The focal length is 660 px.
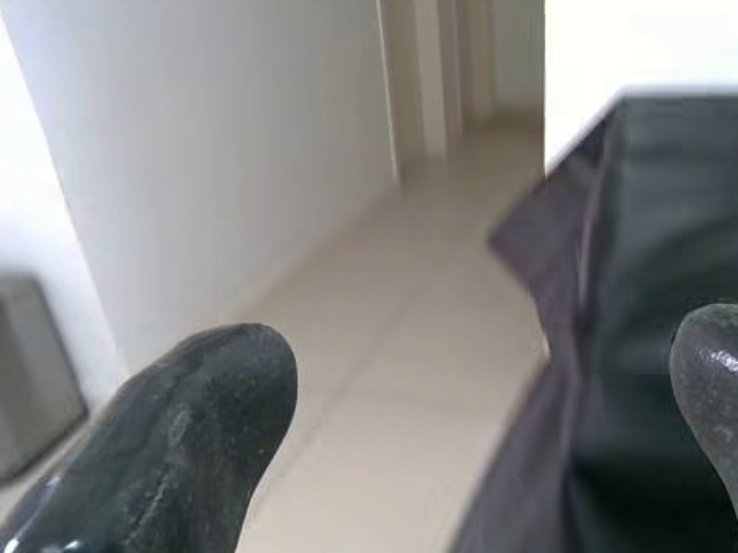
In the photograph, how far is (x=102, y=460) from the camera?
6.6cm

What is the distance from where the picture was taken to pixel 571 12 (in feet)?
2.656

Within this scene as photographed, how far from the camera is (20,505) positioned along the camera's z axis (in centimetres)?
6.3

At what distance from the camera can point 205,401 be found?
77 mm

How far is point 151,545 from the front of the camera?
0.062 metres

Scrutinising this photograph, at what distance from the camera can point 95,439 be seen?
0.227ft

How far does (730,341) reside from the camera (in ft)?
0.272
